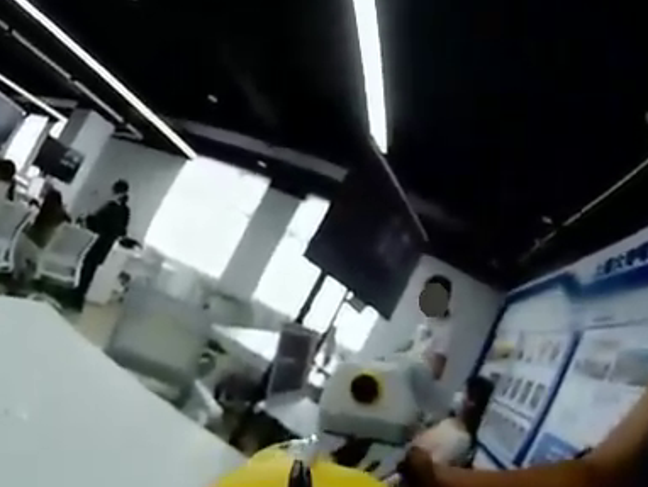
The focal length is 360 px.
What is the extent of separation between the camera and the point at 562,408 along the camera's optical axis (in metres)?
1.693

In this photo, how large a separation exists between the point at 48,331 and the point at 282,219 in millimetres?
4406

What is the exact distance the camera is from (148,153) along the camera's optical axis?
224.25 inches

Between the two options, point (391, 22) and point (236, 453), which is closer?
point (236, 453)

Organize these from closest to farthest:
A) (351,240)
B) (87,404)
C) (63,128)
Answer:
(87,404) → (351,240) → (63,128)

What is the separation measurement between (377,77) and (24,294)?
129.01 inches

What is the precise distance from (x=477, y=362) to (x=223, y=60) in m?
4.475

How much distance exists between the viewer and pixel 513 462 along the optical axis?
1.862 metres

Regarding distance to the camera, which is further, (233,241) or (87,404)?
(233,241)

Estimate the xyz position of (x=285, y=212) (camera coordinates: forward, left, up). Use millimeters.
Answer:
(5175, 546, 443)

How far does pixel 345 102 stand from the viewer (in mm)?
3177

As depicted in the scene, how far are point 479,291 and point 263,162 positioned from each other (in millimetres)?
3325

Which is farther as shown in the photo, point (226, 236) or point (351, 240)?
point (226, 236)

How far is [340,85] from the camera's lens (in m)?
2.955

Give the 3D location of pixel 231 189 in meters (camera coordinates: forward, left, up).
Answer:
(5.371, 1.404, 0.855)

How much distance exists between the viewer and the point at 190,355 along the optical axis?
59.20 inches

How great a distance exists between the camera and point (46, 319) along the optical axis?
85.2cm

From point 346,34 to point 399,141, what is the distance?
121.1 centimetres

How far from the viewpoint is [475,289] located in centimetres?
440.7

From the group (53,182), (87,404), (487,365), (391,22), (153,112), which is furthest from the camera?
(153,112)

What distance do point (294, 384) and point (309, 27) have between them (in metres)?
2.469

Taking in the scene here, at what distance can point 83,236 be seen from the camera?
2510 millimetres

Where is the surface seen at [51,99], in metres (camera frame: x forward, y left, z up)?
(5.178, 5.243, 3.114)
